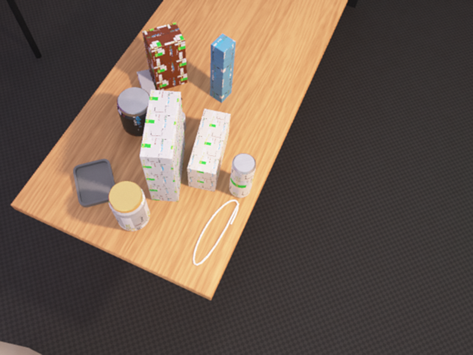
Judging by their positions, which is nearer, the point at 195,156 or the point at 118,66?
the point at 195,156

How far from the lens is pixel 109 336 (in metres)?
1.449

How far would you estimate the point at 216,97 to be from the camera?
1.151m

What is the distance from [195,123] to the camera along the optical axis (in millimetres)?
1124

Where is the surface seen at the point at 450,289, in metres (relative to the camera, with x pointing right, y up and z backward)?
(0.798, -0.418, -1.595)

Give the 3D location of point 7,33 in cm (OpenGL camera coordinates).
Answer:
(-107.1, 67.3, -200.1)

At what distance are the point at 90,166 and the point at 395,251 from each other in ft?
3.878

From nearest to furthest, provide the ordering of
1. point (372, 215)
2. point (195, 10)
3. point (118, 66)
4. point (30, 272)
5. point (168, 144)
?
1. point (168, 144)
2. point (118, 66)
3. point (195, 10)
4. point (30, 272)
5. point (372, 215)

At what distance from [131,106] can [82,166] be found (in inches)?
7.54

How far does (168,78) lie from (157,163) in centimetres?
36.4

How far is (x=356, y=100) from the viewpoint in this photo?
1957mm

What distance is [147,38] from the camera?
1030mm

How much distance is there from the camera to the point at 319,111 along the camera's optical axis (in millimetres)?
1918

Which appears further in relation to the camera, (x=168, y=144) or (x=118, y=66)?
(x=118, y=66)

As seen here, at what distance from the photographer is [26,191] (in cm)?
100.9

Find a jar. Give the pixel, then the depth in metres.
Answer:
(133,109), 1.009 metres

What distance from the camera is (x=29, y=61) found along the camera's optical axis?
1939 mm

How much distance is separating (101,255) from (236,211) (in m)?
0.769
